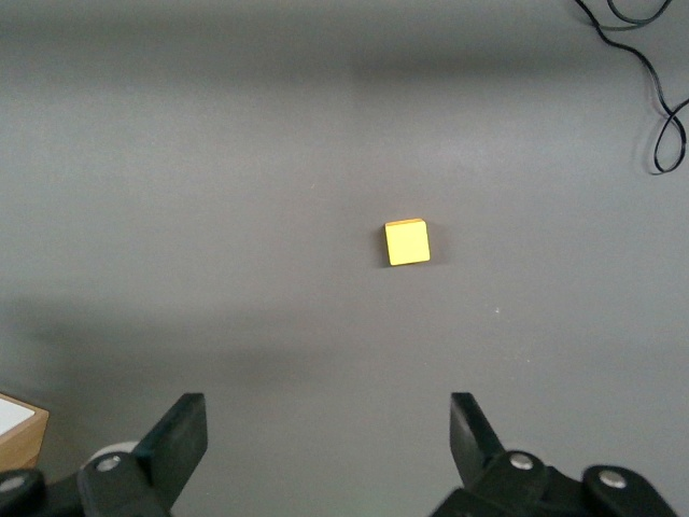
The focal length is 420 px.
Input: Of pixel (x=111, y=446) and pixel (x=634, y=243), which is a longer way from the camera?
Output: Pixel (x=111, y=446)
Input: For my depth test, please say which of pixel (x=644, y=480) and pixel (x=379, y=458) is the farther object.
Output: Pixel (x=379, y=458)
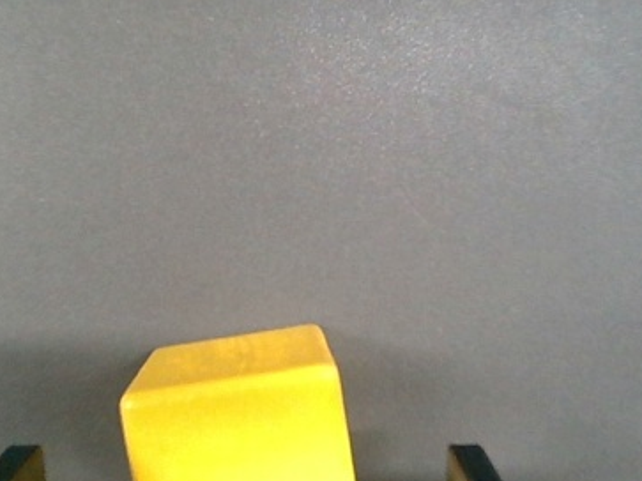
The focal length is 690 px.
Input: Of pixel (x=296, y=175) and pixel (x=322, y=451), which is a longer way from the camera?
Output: Pixel (x=296, y=175)
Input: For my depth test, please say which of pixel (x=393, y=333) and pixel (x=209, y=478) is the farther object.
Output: Pixel (x=393, y=333)
